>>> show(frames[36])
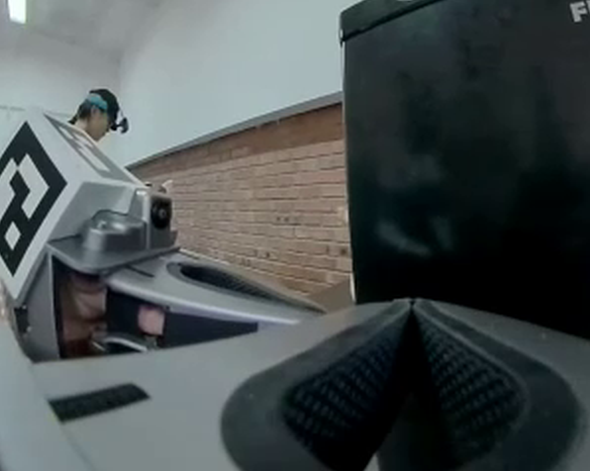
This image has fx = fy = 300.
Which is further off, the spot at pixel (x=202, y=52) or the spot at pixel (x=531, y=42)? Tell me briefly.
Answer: Farther: the spot at pixel (x=202, y=52)
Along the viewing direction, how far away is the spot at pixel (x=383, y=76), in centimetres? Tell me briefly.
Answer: 17 centimeters or so.
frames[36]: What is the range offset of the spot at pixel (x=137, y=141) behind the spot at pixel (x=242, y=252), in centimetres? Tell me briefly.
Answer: By about 123 centimeters.
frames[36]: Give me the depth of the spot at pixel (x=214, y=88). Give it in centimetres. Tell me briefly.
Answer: Depth: 168 centimeters.
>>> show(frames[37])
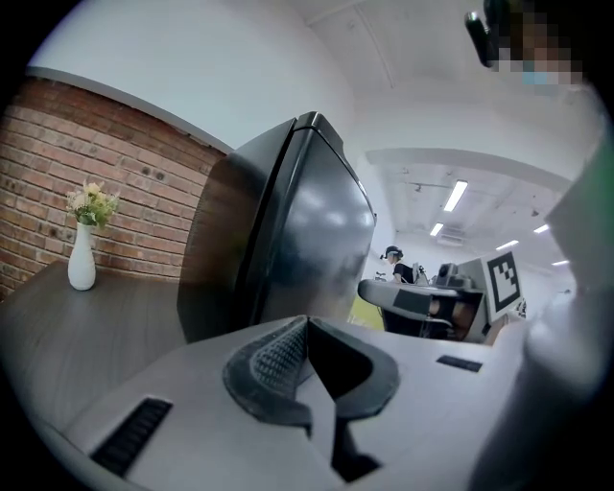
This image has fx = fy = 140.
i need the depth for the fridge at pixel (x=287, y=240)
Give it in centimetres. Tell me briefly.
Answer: About 15 centimeters from the camera.
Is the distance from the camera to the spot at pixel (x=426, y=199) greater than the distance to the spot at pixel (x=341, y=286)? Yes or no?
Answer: Yes
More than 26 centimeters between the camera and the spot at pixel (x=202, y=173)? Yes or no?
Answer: Yes
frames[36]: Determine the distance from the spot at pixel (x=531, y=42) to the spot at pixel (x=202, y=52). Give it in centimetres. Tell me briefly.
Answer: It comes to 215 centimeters.
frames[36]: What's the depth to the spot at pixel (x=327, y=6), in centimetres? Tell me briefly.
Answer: Around 97 centimeters.
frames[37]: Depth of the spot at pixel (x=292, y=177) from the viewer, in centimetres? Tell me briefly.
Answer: I'd say 15 centimeters.
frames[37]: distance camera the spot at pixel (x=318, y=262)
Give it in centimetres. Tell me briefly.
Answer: Close to 21 centimeters.
